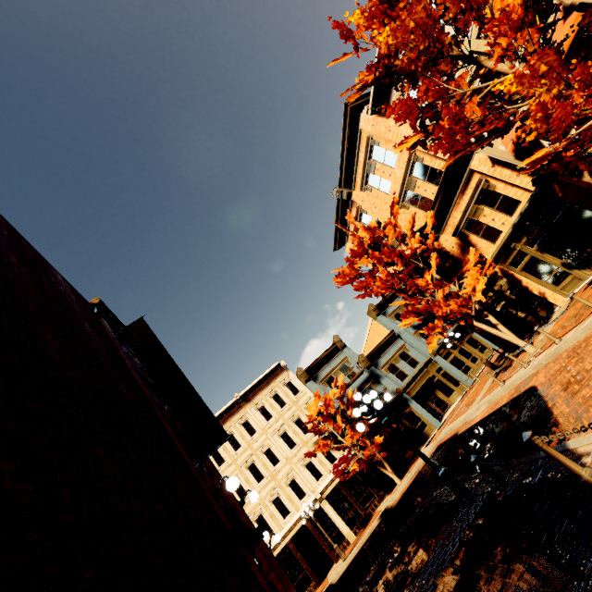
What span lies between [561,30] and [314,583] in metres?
30.1

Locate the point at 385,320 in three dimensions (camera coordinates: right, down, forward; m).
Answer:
(9.17, 2.52, 30.42)

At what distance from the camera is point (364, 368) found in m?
27.3

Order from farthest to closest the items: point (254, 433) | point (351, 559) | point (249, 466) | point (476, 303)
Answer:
1. point (254, 433)
2. point (249, 466)
3. point (351, 559)
4. point (476, 303)

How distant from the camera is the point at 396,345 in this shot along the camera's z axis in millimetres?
28875

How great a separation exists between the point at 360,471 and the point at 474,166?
71.9 feet

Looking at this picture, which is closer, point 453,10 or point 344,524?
point 453,10

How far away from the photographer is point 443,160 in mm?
15758

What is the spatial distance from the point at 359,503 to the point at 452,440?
33.2 ft

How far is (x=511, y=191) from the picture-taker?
14234 mm

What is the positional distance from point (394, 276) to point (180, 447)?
12198mm

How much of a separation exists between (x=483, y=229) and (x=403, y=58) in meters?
11.4

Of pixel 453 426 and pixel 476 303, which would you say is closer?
pixel 476 303

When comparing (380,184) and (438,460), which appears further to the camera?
(380,184)

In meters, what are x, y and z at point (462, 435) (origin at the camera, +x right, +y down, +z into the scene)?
(8.30, 6.96, 14.80)

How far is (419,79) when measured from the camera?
8.58 m

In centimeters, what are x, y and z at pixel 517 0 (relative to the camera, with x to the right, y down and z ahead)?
(495, -660, 661)

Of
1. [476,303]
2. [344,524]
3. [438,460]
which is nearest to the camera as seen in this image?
[476,303]

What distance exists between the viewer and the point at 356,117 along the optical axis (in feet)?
59.3

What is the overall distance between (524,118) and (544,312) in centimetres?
1207

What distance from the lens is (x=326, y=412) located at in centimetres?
2269

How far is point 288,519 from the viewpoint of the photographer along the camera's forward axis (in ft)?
69.8

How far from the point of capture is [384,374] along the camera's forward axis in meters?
27.1
